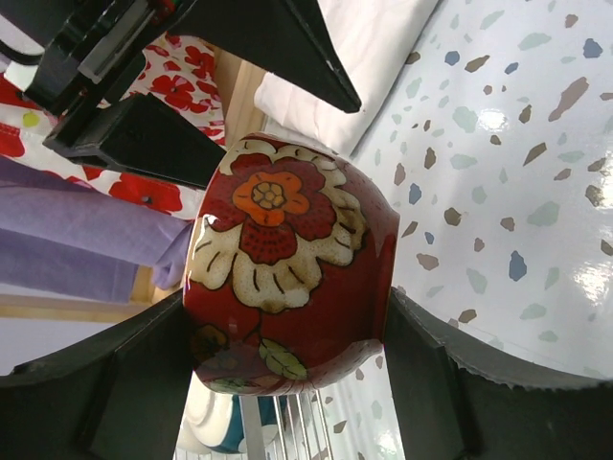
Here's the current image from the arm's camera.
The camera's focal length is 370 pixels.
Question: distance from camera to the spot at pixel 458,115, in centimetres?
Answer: 30.2 cm

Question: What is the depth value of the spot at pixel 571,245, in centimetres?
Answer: 22.5 cm

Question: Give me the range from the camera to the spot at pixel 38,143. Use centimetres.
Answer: 28.0 cm

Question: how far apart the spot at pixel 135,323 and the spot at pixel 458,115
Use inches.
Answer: 11.3 in

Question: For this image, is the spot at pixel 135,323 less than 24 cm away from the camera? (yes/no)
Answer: yes

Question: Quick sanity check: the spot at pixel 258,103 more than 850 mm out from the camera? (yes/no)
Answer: no

